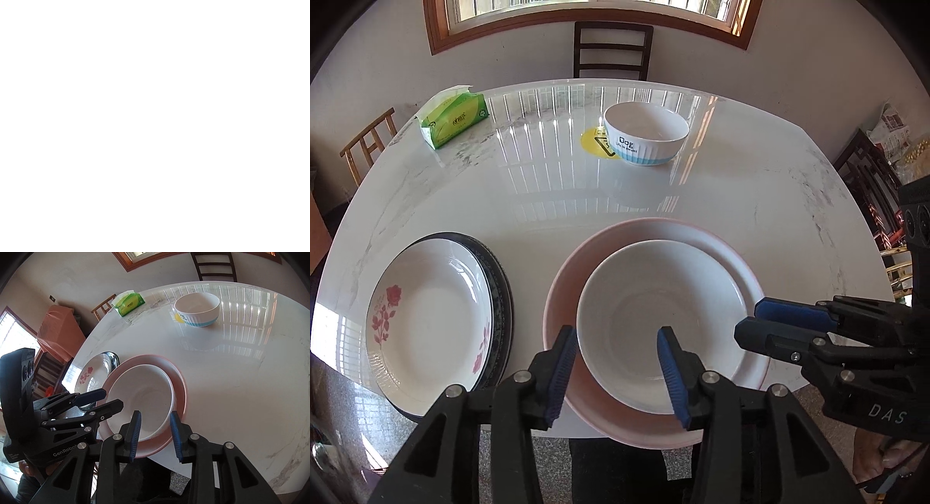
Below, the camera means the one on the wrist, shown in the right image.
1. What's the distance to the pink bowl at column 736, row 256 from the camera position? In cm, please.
16.0 centimeters
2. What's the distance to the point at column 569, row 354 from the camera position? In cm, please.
10.1 centimeters
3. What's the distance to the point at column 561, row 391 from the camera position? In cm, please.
8.2 centimeters
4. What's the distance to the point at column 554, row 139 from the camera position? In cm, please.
32.7 centimeters
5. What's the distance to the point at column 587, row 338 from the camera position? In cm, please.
14.1 centimeters
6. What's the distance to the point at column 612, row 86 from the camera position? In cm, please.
44.6 centimeters
